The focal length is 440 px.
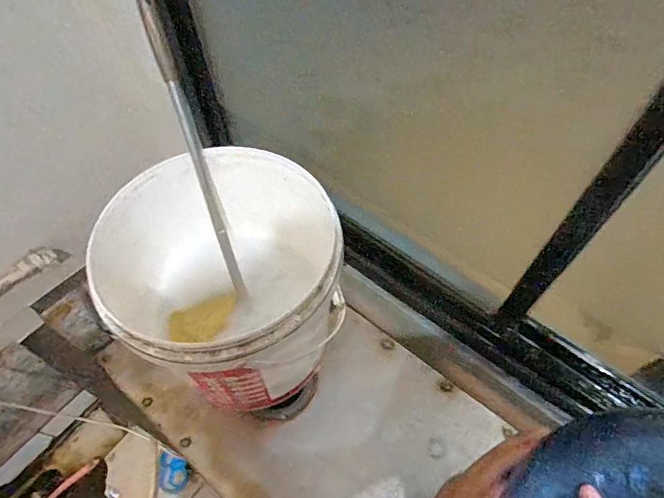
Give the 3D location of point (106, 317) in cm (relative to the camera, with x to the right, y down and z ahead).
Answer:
(-24.9, 7.5, 48.5)

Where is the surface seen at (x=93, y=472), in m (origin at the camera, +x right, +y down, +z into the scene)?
(-0.708, 0.664, 1.299)

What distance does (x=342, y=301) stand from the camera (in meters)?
0.672

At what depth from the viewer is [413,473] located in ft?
2.164

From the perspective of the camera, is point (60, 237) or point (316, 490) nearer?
point (316, 490)

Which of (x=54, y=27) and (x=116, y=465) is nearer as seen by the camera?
(x=54, y=27)

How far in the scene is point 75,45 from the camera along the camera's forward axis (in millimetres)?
741

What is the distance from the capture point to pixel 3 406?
1.077 metres

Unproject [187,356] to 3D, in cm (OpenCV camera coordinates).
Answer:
(-15.3, 11.3, 46.3)

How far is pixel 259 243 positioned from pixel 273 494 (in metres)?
0.376

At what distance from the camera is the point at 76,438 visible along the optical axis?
4.298 feet

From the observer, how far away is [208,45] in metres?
0.747

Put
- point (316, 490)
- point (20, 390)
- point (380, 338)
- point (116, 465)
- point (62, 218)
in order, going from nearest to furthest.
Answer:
point (316, 490)
point (380, 338)
point (62, 218)
point (20, 390)
point (116, 465)

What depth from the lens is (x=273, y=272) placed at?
0.714 m

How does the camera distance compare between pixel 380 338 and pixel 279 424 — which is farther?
pixel 380 338

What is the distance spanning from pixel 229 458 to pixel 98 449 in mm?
940

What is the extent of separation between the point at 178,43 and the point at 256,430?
655 millimetres

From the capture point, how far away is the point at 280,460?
67.1cm

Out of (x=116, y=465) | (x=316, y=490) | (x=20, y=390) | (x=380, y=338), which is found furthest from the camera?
(x=116, y=465)

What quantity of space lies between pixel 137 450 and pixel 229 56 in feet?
3.628

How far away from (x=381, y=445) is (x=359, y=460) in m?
0.041

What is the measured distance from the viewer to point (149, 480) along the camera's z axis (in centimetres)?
121.4

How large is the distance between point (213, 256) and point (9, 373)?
2.202 ft
